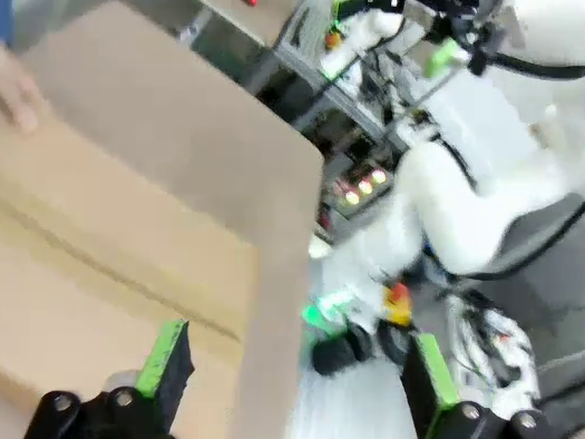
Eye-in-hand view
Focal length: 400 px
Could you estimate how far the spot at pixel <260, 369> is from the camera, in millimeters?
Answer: 511 mm
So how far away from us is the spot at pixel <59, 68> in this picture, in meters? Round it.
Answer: 0.54 m
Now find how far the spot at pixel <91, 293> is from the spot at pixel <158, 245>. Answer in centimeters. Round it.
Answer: 9 cm
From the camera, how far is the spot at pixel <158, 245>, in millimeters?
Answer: 387 mm
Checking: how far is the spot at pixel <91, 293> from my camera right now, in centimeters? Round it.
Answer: 32 cm
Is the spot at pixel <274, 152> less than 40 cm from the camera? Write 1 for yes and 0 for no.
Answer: 0
